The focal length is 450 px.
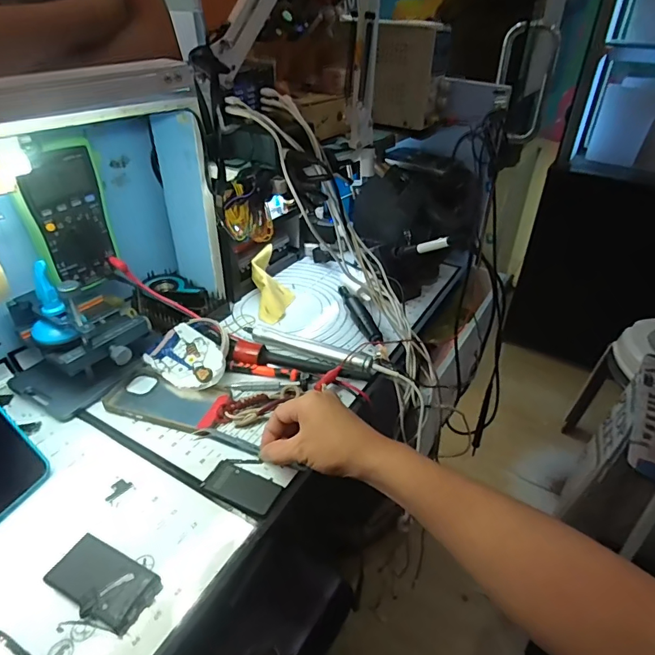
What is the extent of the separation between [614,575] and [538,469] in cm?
109.5

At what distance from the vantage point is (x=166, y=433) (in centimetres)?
51.3

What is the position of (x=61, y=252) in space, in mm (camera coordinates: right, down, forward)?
(-302, -86, 535)

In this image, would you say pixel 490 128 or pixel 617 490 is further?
pixel 617 490

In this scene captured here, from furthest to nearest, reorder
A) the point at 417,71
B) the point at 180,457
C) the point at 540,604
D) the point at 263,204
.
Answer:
1. the point at 417,71
2. the point at 263,204
3. the point at 180,457
4. the point at 540,604

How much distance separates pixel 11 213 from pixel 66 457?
26.7 cm

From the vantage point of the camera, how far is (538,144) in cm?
175.8

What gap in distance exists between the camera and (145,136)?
598mm

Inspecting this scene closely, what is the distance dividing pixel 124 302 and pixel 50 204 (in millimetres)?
187

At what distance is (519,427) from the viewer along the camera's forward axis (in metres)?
1.474

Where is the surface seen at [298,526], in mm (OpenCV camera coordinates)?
(-53, 382, 884)

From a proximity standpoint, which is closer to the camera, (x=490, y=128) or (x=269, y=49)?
(x=269, y=49)

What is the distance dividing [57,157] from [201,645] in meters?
0.725

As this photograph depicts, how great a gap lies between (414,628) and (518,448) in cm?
71.1

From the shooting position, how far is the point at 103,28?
1.678ft

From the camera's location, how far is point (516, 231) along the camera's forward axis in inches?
75.17

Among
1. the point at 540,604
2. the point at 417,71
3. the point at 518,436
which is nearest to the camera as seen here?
the point at 540,604

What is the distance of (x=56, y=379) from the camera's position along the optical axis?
0.556 meters

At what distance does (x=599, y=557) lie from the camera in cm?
31.0

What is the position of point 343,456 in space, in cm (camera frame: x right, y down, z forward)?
(1.6, 11.6, 40.9)

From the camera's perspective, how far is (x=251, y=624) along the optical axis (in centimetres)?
78.3

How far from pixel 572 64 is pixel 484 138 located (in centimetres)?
113.5

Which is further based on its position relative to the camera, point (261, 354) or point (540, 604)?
point (261, 354)
